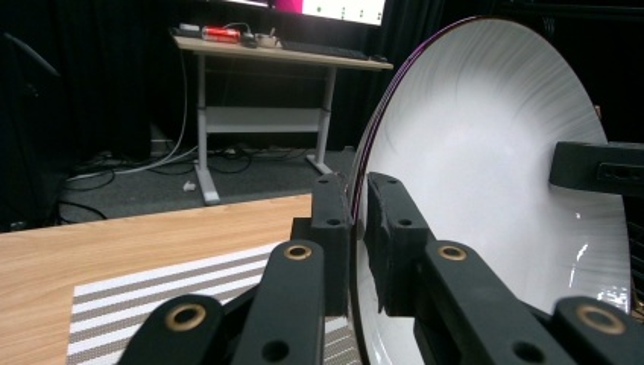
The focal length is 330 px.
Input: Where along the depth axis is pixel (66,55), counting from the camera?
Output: Maybe 152.1cm.
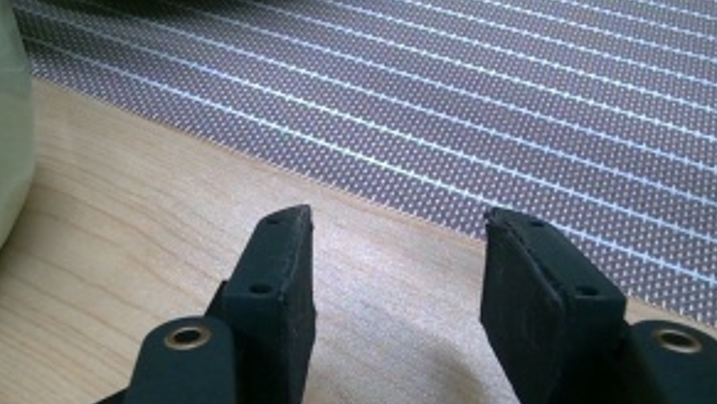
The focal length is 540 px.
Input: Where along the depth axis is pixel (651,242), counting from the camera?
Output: Maybe 13.7cm.
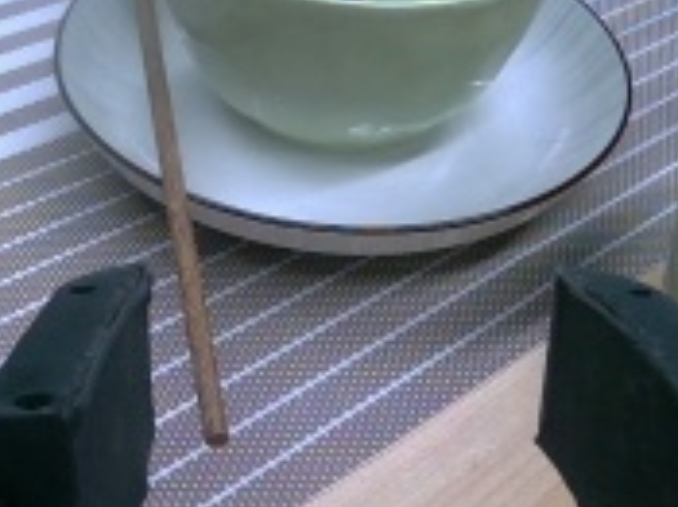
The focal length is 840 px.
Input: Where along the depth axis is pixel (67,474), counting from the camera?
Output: Maybe 6.9cm.
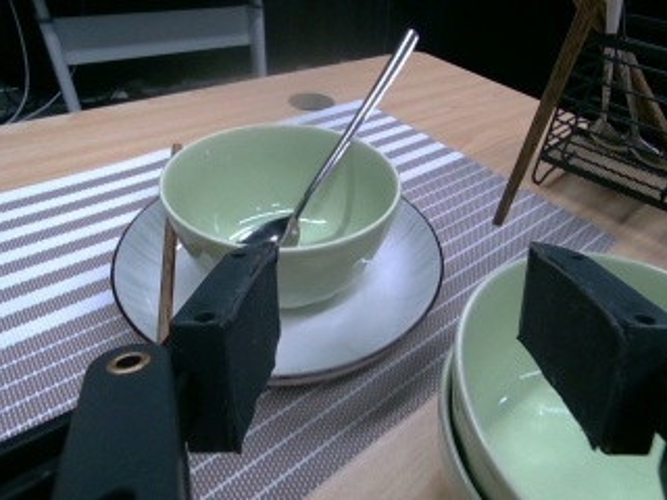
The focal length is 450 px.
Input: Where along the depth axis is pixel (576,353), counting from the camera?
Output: Maybe 7.9cm.
